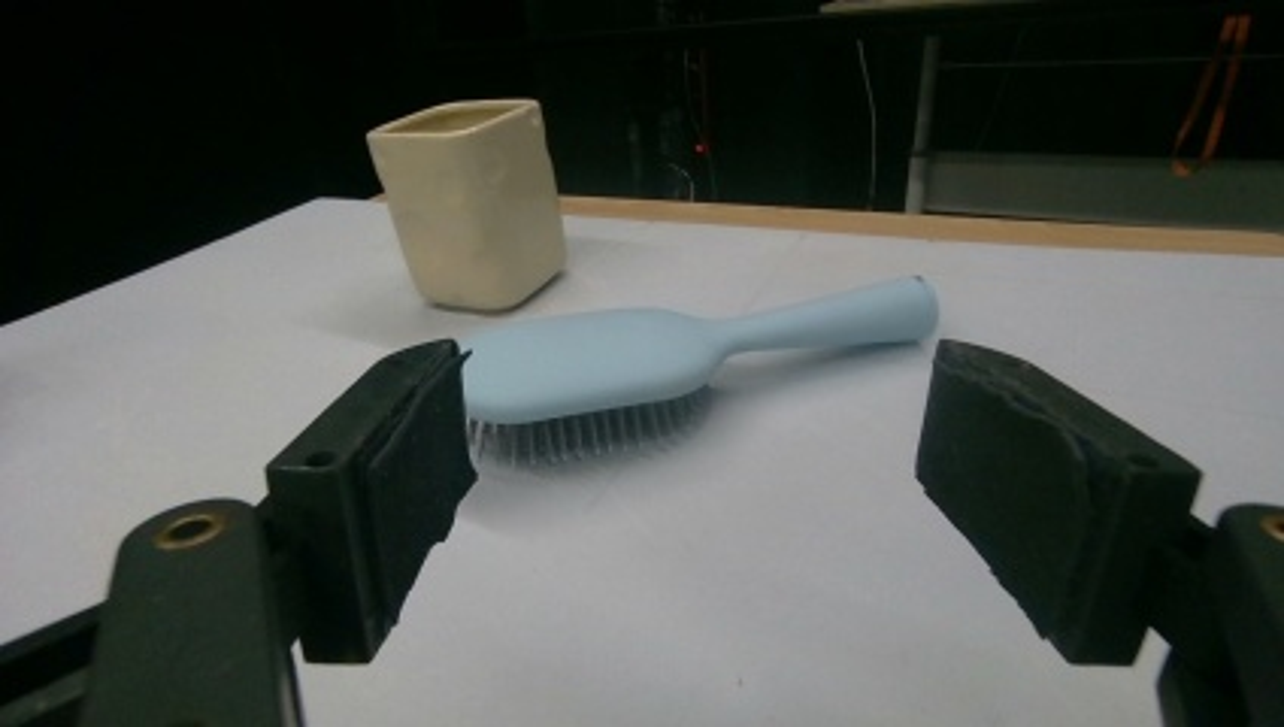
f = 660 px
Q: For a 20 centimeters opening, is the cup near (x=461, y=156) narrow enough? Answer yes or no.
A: yes
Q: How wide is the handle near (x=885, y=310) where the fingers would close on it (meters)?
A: approx. 0.023 meters
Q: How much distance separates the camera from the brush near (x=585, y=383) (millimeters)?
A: approx. 247 millimeters
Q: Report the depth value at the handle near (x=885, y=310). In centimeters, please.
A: approx. 29.6 centimeters
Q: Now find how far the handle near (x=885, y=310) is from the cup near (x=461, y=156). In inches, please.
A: approx. 8.7 inches
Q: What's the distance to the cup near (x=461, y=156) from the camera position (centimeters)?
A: approx. 33.7 centimeters
